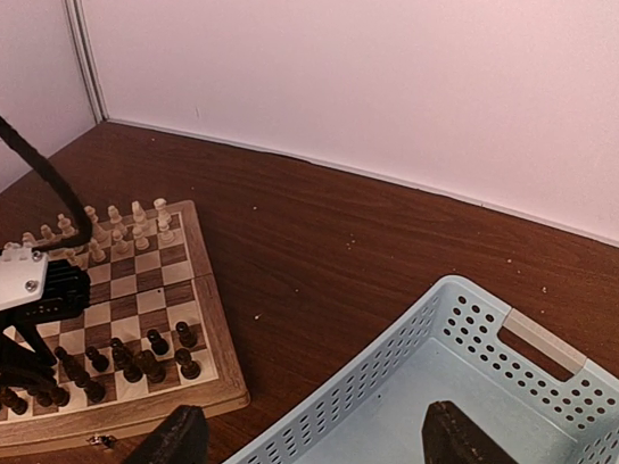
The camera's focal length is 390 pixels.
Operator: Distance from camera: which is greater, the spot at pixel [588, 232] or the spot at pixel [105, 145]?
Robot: the spot at pixel [105, 145]
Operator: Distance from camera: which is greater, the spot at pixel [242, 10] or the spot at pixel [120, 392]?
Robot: the spot at pixel [242, 10]
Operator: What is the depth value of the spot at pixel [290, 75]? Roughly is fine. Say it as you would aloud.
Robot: fifty-six centimetres
